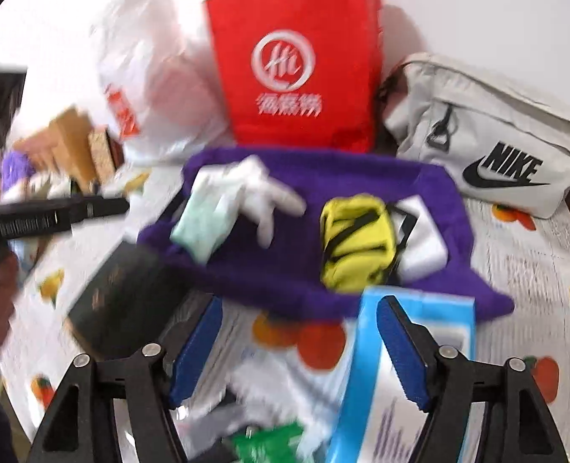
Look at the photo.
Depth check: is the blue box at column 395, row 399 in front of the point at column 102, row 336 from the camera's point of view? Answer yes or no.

yes

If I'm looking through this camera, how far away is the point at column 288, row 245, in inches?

11.0 in

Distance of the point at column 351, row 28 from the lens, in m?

0.225 m

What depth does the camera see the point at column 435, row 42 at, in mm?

275 mm

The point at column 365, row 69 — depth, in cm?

25.8 cm

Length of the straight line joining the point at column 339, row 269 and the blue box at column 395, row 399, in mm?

118 mm

